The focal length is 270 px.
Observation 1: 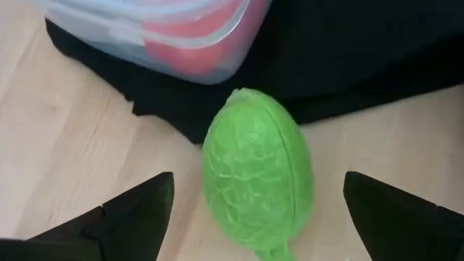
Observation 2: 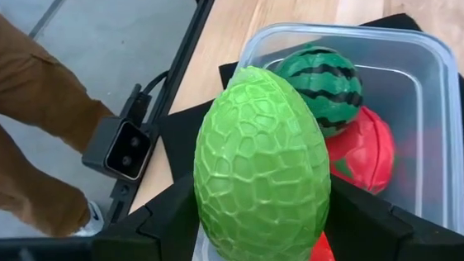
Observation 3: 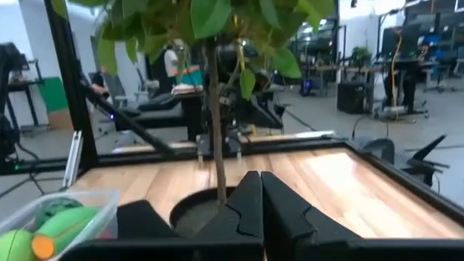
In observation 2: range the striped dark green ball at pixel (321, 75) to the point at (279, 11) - 0.184 metres
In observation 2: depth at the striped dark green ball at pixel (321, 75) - 0.151 metres
